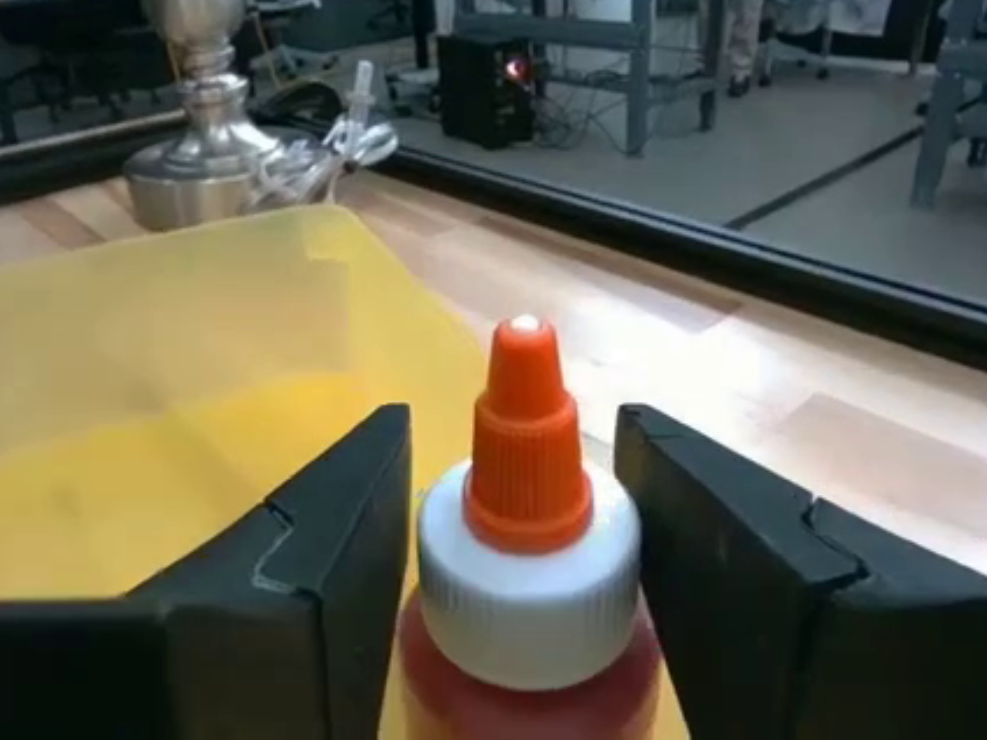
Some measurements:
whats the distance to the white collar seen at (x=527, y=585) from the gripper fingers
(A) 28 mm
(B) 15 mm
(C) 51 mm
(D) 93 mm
A
